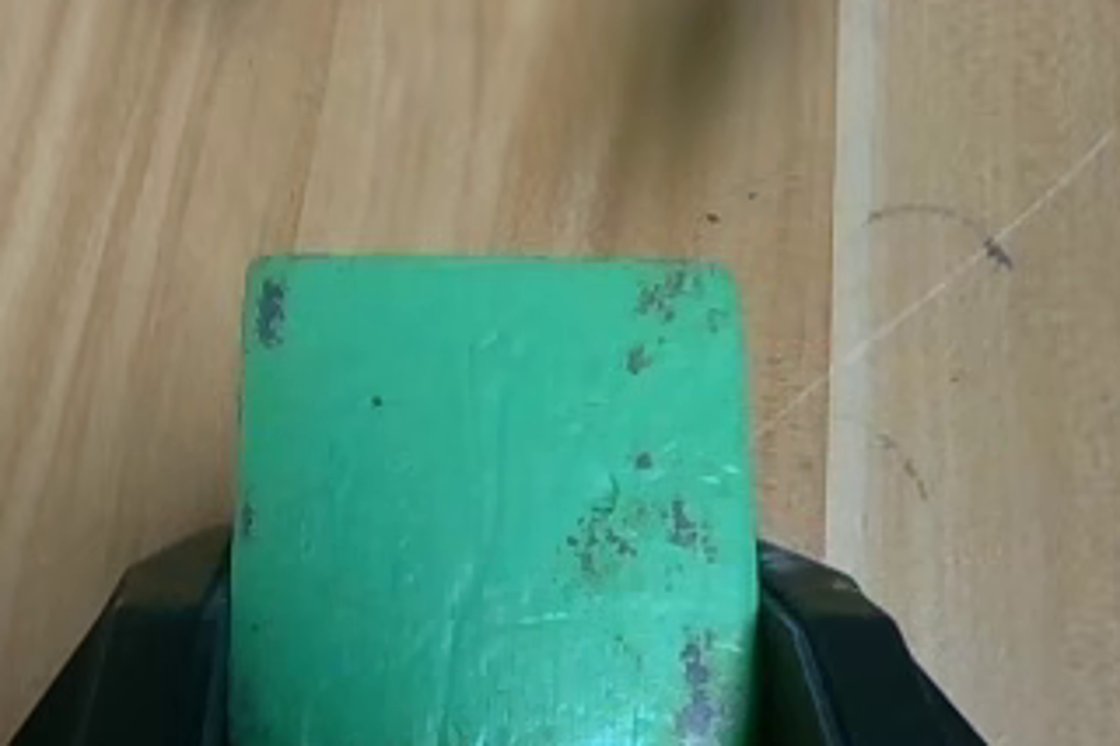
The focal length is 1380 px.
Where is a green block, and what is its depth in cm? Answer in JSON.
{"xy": [498, 492], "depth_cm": 10.2}
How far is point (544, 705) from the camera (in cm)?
9.8
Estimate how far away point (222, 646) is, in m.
0.099
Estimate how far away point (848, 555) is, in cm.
19.0
